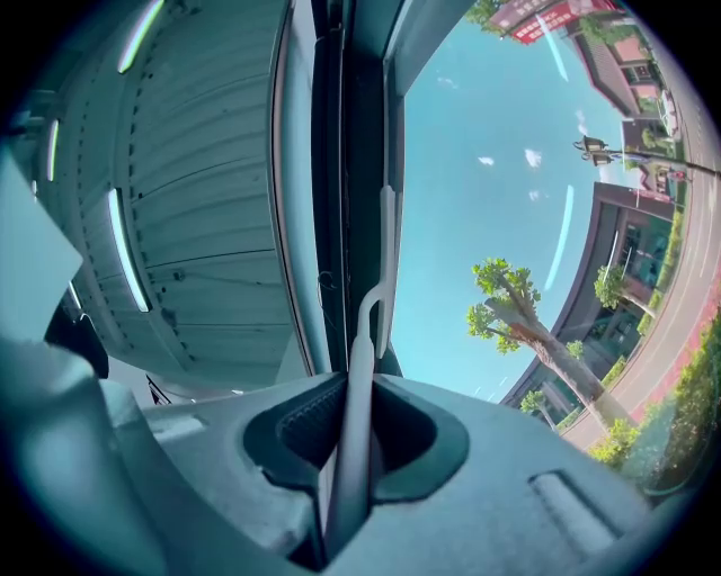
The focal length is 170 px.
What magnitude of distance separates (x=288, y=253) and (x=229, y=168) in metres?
1.346

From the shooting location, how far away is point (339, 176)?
0.171 meters

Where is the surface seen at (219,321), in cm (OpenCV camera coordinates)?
(-140.7, 29.7, 136.1)

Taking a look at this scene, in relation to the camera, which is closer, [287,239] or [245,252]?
[287,239]

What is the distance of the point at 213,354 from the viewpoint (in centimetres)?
151.9

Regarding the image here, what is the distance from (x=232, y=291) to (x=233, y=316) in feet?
0.876

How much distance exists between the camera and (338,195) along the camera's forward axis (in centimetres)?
18.1

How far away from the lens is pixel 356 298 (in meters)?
0.254

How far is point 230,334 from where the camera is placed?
1.438 meters

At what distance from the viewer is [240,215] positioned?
3.343ft

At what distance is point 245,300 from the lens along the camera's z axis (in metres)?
1.308

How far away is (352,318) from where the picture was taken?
10.54 inches

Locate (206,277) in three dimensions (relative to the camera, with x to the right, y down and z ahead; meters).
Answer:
(-1.355, -0.118, 1.168)

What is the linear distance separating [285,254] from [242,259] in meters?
1.283

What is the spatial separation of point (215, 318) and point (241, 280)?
578 mm

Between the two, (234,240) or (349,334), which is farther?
(234,240)

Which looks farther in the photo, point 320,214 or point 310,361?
point 310,361
